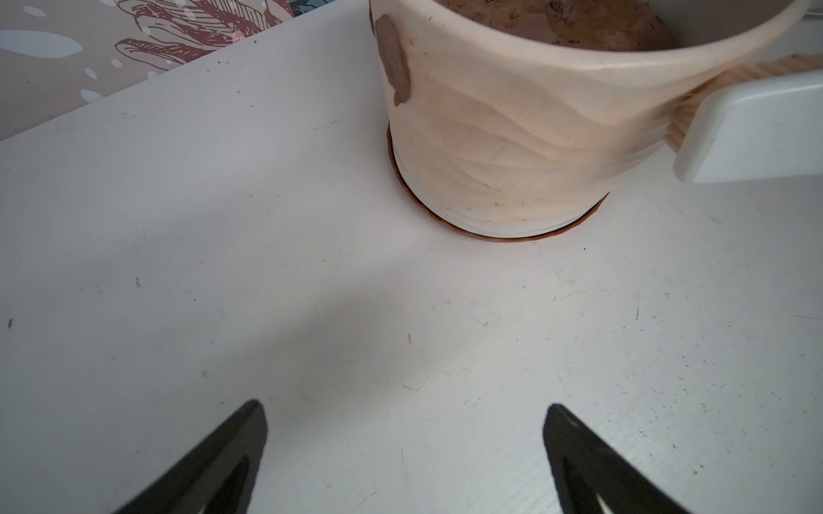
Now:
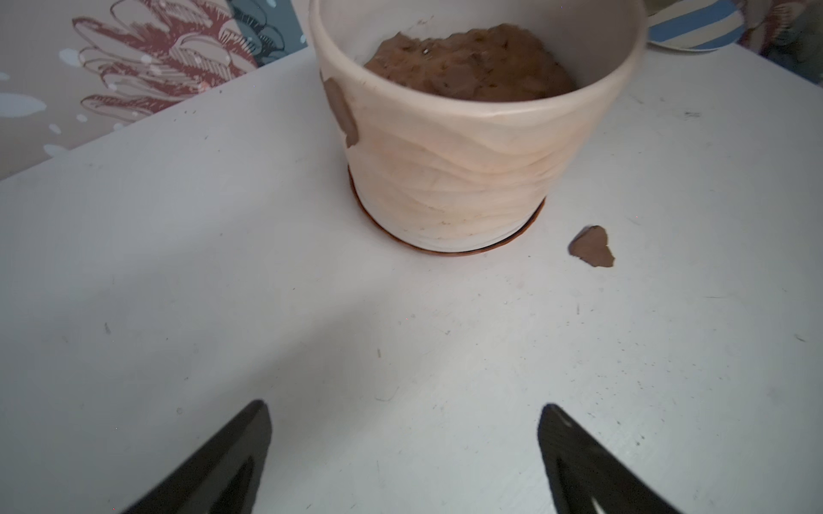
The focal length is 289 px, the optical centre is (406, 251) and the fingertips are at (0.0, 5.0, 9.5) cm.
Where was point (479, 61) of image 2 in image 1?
[558, 11]
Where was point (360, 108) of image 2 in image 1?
[419, 54]
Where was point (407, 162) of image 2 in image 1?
[467, 127]
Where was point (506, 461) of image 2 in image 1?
[541, 470]
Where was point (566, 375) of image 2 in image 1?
[616, 386]
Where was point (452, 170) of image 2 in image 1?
[523, 141]
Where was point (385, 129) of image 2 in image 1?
[447, 83]
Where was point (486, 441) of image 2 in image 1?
[520, 446]
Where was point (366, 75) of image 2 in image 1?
[434, 8]
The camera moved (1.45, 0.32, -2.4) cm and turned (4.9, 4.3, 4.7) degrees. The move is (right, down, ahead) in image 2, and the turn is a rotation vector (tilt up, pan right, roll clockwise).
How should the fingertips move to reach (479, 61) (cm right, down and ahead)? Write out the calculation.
In image 1: (558, 11)
Lens distortion: small
Without the rotation = (558, 11) rotated by (-4.9, -4.3, -4.7) degrees = (506, 47)
Shift in x = 506 - 479 = 27 px
Pixels from centre = 506 - 406 = 100 px
Depth = (focal length * move right - pixels from centre * move ahead) / shift = (289 * 1.45 - 100 * (-2.4)) / 27 = (419.05 - (-240)) / 27 = 659.05 / 27 = 24.4 cm
Right of the camera: about 6.2 cm
Down from the camera: about -15.0 cm
Offset = (right, down, depth) - fingertips = (6.2, -15.0, 24.4) - (0.0, 5.0, 9.5) = (6.2, -20.0, 14.9) cm
If I closed now, would that point be between the fingertips? no
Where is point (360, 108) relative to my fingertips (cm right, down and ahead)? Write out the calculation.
In image 1: (419, 54)
Lens distortion: small
Without the rotation = (419, 54) rotated by (-4.9, -4.3, -4.7) degrees = (383, 89)
Shift in x = 383 - 360 = 23 px
Pixels from centre = 383 - 406 = -23 px
Depth = (focal length * move right - pixels from centre * move ahead) / shift = (289 * 1.45 - (-23) * (-2.4)) / 23 = (419.05 - 55.2) / 23 = 363.85 / 23 = 15.8 cm
Right of the camera: about -2.5 cm
Down from the camera: about -7.3 cm
Offset = (right, down, depth) - fingertips = (-2.5, -7.3, 15.8) - (0.0, 5.0, 9.5) = (-2.5, -12.3, 6.3) cm
If I closed now, would that point be between the fingertips? no
